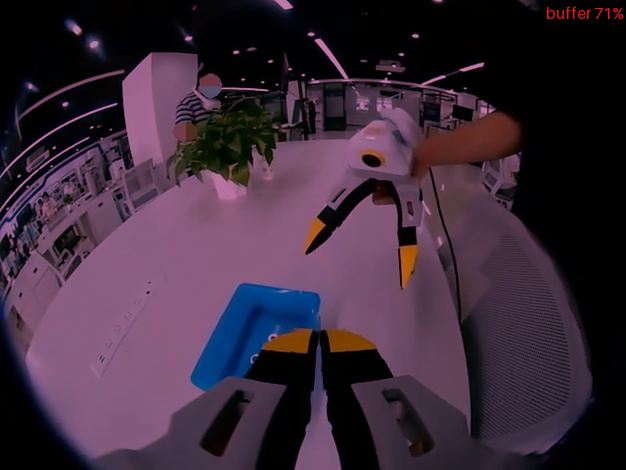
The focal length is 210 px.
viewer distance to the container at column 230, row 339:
0.240 m
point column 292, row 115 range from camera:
1.699 m
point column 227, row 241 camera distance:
0.470 m
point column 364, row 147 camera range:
0.204 m
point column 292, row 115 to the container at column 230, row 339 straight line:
1.938 m
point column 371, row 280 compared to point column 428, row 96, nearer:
point column 371, row 280
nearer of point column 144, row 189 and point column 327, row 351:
point column 327, row 351
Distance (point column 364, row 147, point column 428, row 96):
6.592 m
